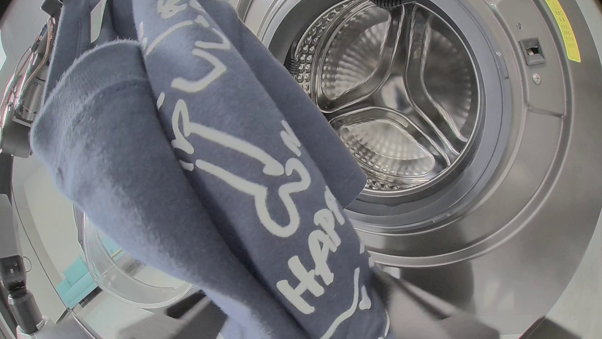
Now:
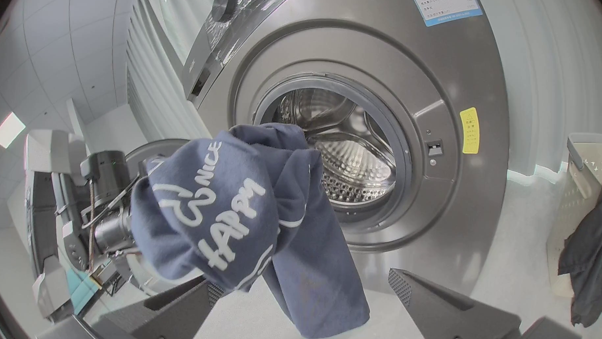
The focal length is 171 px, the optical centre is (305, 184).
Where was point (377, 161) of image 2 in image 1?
[416, 149]
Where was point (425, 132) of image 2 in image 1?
[515, 26]
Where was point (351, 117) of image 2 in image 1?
[383, 89]
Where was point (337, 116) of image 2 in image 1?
[368, 88]
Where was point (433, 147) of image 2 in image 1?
[530, 52]
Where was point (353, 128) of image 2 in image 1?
[386, 104]
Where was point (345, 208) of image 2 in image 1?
[383, 198]
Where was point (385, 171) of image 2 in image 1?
[426, 163]
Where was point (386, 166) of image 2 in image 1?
[428, 154]
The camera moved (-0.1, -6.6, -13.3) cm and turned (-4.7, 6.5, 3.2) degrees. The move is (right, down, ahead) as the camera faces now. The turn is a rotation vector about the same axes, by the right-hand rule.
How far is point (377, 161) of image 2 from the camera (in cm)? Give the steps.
Match in image 1: (416, 149)
Lens distortion: too large to triangulate
Depth ≈ 53.5 cm
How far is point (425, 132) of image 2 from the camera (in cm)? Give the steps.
Match in image 1: (515, 26)
Lens distortion: too large to triangulate
Depth ≈ 17.7 cm
